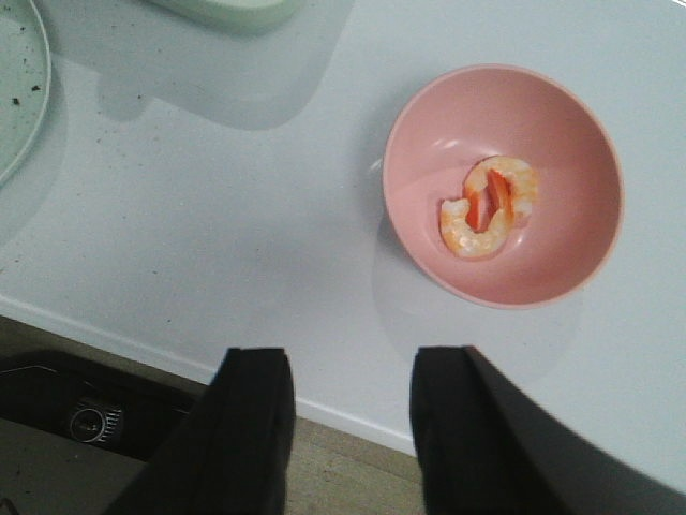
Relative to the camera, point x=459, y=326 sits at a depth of 324 millimetres.
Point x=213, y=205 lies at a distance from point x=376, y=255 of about 103 millimetres.
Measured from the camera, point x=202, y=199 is 315 millimetres away.
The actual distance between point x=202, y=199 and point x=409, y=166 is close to 126 millimetres.
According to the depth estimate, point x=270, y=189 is 322 millimetres from the camera.
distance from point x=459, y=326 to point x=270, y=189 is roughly 143 millimetres
